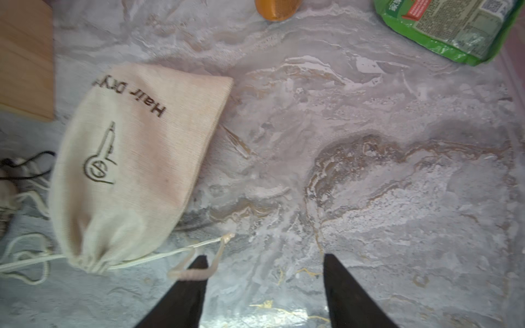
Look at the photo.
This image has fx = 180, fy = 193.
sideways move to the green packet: Right 22.4 centimeters
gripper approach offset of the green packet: 18.8 centimeters
